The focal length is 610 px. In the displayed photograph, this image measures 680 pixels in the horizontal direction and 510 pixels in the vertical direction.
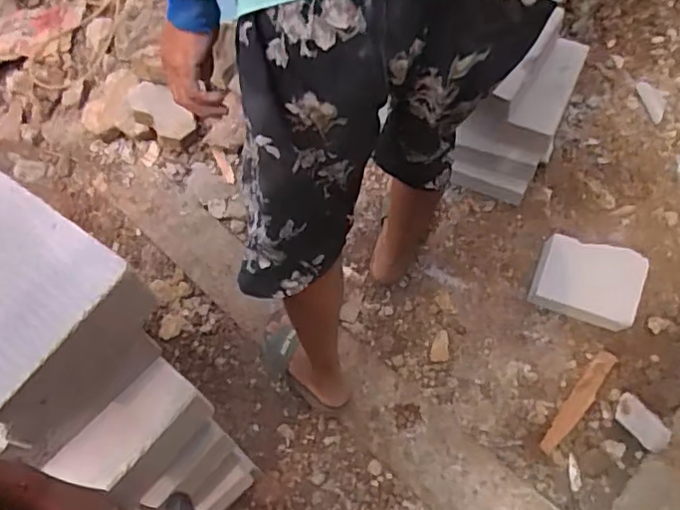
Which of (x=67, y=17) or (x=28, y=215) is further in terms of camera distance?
(x=67, y=17)

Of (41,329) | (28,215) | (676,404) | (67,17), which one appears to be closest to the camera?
(41,329)

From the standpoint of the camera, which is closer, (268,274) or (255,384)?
(268,274)

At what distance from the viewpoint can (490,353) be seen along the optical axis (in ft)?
4.607

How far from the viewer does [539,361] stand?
140.0 cm

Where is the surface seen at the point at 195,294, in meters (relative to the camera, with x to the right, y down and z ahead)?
(-0.367, 0.100, 1.555)

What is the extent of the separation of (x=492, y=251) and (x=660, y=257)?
425 mm

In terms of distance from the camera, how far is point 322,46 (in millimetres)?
591

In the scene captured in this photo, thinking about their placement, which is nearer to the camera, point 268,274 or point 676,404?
point 268,274

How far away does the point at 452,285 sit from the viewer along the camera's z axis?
1454 mm

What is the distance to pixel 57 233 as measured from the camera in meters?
0.659

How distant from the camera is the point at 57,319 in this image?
60.2 centimetres

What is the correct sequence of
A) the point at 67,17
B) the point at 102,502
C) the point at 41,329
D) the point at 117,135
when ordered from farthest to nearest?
1. the point at 67,17
2. the point at 117,135
3. the point at 41,329
4. the point at 102,502

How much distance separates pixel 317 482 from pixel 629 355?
76.1 centimetres

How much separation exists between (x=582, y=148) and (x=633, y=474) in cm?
82.2

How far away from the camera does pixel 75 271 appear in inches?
24.71

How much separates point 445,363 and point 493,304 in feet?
0.597

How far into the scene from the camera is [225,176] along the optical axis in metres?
1.689

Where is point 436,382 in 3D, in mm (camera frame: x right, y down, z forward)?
(219, 289, 1389)

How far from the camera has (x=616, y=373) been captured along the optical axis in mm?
1378

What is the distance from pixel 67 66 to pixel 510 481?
5.961ft

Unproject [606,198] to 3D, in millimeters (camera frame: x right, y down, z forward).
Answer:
(689, -146, 1578)

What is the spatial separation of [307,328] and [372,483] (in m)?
0.400
